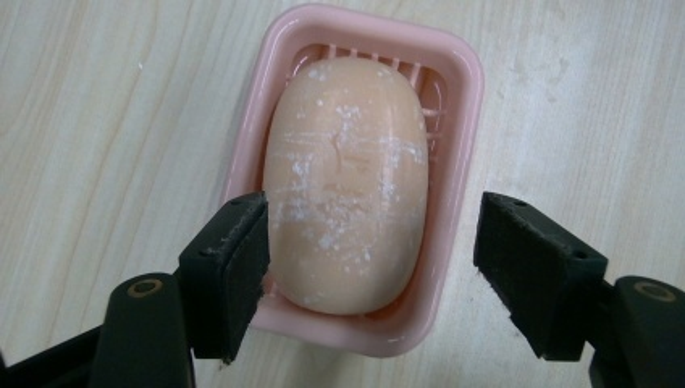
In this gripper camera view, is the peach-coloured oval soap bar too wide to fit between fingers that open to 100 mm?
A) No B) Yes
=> A)
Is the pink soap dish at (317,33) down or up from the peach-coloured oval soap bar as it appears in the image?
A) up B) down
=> A)
